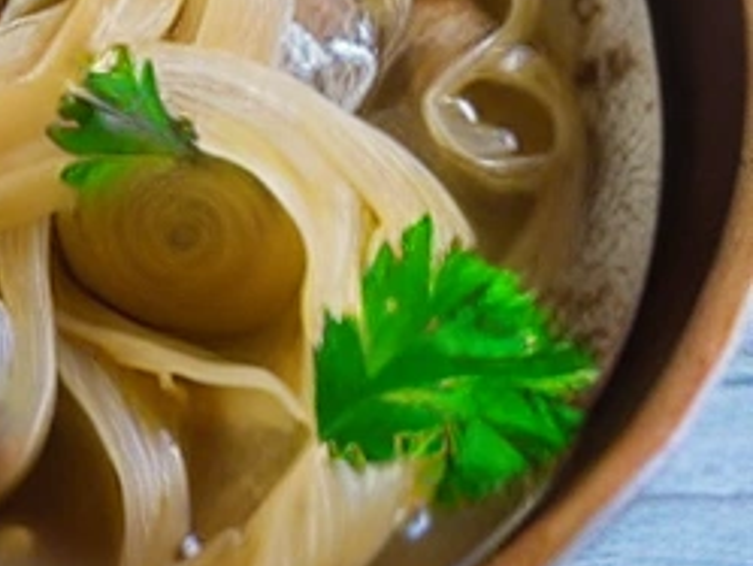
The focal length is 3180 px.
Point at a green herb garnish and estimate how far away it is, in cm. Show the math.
Pixel: (449, 370)
Edge pixels: (328, 319), (576, 431)
Size in pixels = sqrt((576 - 328)^2 + (431 - 319)^2) = 272 px
True size ≈ 3.1 cm
Distance = focal length * true size / size in pixels = 3180 * 3.1 / 272 = 36.2 cm
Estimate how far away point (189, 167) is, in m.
0.384
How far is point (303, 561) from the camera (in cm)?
36.4
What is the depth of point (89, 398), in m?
0.384
